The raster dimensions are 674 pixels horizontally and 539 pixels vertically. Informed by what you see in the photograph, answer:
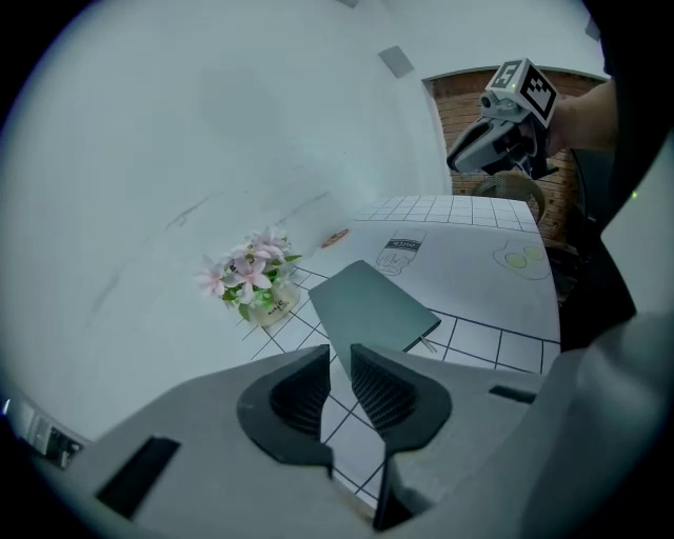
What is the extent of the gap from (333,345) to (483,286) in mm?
279

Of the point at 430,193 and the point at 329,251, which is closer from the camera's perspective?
the point at 329,251

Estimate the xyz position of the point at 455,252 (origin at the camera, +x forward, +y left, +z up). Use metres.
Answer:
(0.304, -0.258, 0.034)

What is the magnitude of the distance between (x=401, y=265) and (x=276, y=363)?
31.7cm

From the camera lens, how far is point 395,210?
1.892 ft

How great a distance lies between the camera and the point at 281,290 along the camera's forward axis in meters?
0.32

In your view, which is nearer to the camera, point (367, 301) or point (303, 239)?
point (367, 301)

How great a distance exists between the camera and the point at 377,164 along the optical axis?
2.301 ft

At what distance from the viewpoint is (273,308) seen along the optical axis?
314 millimetres

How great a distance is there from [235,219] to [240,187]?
86mm

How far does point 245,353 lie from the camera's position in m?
0.29

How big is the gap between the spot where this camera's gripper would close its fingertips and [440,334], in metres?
0.17

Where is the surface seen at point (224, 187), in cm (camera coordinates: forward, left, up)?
(32.7, 28.9, 20.3)

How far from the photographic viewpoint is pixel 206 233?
0.32 metres

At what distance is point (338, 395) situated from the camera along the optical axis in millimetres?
182

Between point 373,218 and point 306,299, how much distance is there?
39.6 cm

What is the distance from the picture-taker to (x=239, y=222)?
0.37m

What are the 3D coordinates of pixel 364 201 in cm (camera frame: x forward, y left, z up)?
(68.3, -11.8, 30.0)

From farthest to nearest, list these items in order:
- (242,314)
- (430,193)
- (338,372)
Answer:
(430,193) > (242,314) > (338,372)

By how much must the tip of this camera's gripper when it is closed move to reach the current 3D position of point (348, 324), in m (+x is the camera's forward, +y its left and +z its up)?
(0.155, -0.008, -0.046)

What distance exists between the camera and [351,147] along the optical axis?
572 mm

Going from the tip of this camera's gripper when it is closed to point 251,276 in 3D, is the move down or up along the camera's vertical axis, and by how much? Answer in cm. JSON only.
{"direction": "up", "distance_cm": 3.9}

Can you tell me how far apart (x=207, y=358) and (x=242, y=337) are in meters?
0.19

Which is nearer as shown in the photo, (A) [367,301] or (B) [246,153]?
(A) [367,301]

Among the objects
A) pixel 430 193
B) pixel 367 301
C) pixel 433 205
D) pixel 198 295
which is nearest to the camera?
pixel 367 301

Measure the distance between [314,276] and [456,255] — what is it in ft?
1.13

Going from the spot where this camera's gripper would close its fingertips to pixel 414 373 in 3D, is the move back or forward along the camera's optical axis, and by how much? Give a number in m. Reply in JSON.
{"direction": "back", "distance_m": 0.047}
